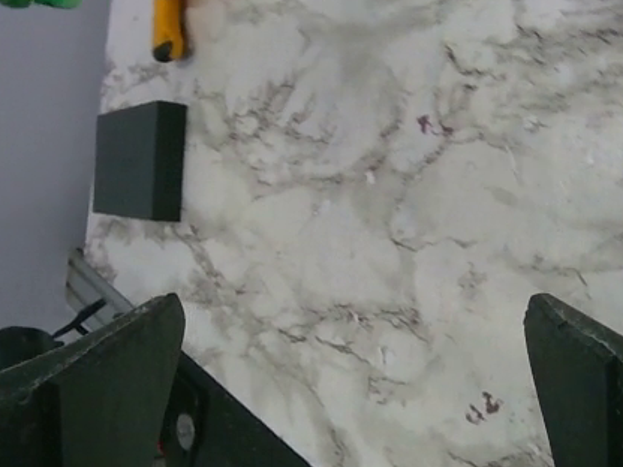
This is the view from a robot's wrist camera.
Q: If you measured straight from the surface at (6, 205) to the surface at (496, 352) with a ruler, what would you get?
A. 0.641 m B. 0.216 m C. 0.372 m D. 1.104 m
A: A.
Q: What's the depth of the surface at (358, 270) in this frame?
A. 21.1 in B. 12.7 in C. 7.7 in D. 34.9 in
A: B.
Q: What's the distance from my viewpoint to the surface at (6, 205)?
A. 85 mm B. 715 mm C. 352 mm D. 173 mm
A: B.
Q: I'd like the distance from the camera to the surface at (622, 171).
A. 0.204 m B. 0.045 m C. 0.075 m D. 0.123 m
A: A.
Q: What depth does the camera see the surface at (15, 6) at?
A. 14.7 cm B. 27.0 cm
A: B.
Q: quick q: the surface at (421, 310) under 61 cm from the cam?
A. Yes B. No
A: A.
